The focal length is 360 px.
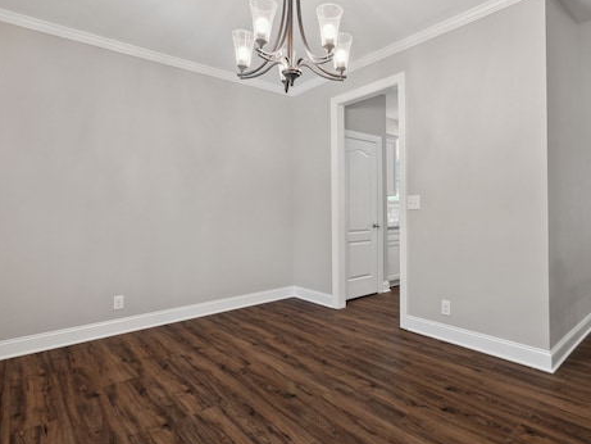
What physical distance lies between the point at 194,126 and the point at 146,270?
1630mm

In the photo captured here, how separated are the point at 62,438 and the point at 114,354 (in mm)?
1167

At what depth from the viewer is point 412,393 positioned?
89.8 inches

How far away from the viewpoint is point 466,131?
9.66 ft

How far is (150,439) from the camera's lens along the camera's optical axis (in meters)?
1.96

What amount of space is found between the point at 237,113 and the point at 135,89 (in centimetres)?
114

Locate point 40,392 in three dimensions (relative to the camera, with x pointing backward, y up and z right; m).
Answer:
(-2.55, -1.12, -1.67)

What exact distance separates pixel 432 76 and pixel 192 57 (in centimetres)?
249

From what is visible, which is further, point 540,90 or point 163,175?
point 163,175

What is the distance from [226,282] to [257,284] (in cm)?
43

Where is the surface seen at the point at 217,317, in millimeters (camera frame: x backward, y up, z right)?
(-4123, -1060, -852)

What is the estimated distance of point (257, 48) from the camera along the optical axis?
2045 millimetres

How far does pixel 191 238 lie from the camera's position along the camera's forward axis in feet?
13.6

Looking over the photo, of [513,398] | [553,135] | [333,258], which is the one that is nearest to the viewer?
[513,398]

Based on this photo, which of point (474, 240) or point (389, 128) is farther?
point (389, 128)

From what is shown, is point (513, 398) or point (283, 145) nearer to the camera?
point (513, 398)

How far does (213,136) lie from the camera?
14.0 feet

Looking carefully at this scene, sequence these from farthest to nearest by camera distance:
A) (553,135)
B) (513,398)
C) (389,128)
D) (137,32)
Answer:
(389,128) > (137,32) > (553,135) > (513,398)

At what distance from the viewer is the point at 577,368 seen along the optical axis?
98.0 inches

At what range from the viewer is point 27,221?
3240 millimetres

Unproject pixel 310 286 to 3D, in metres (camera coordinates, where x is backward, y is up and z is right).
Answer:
(-4.70, -0.84, 0.22)

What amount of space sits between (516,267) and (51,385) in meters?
3.45

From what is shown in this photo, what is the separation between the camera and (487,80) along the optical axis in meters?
2.79
